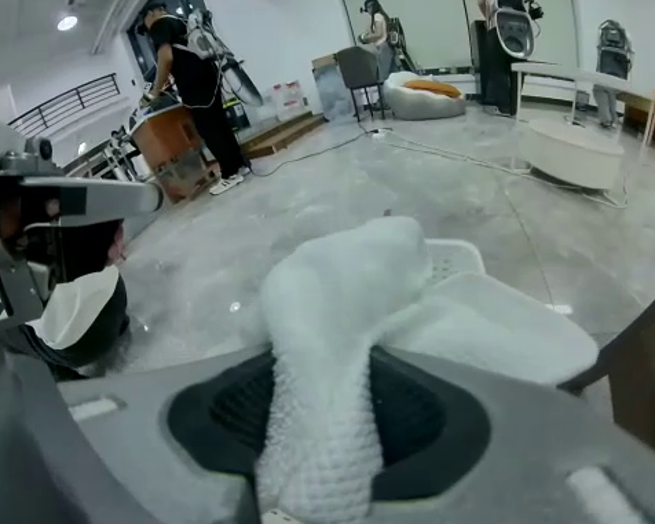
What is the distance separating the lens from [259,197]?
44.25 inches

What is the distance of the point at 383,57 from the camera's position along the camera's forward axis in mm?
1680

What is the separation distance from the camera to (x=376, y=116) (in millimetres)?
2210

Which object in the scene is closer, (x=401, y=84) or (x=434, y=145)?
(x=434, y=145)

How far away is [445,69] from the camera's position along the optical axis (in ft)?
7.008

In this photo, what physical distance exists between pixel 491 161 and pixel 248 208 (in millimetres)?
1266

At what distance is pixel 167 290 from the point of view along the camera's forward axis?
0.711 meters

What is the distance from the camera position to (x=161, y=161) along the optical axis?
1.299 meters

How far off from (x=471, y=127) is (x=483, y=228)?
4.404ft

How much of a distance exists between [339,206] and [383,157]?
1.836 feet

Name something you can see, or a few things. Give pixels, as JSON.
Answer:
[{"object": "towel", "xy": [335, 296]}]

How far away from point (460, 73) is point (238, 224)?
374.2 centimetres

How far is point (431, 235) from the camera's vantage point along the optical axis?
1.848 feet

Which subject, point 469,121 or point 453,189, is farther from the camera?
point 469,121

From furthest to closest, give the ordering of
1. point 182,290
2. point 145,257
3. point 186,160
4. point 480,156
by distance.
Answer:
1. point 186,160
2. point 145,257
3. point 480,156
4. point 182,290

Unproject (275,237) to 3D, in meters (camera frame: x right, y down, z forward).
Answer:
(-0.195, -0.092, 0.769)

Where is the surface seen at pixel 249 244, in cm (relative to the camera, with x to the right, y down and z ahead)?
(-30.3, -6.7, 78.2)

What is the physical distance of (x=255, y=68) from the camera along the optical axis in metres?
2.777
